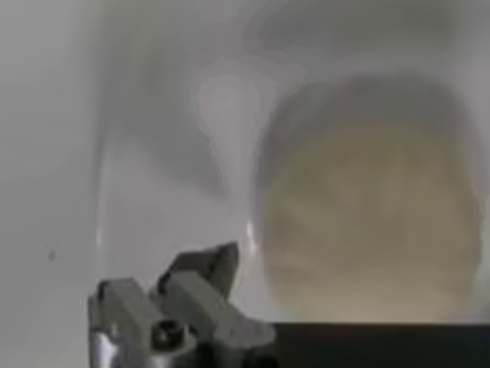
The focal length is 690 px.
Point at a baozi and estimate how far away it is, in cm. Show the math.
Position in the image: (371, 197)
Edges: (262, 222), (480, 222)
Span in the image = 480 - 262 = 218 px
Actual span ≈ 8.4 cm
Distance from the camera = focal length * actual span / span in the image = 690 * 8.4 / 218 = 26.6 cm
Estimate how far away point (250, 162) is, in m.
0.252
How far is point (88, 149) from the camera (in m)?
0.256
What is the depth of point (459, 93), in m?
0.257
